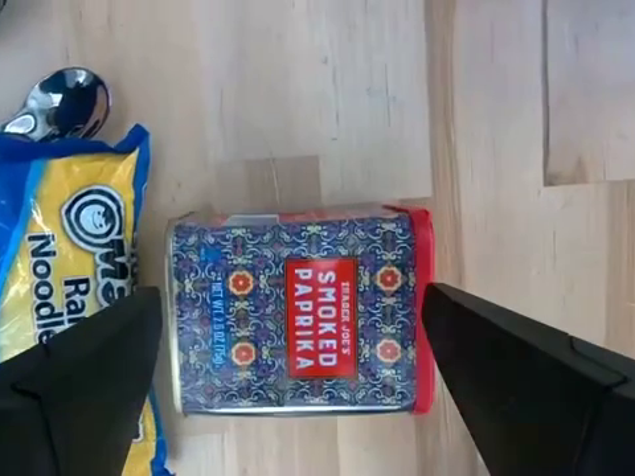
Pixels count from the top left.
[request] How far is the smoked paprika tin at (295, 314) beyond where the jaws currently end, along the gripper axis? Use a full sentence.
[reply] Projected onto the approach axis, the distance from the fingertips to the smoked paprika tin at (295, 314) comes to 0.013 m.
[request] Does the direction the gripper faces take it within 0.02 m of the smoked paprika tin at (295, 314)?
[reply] yes
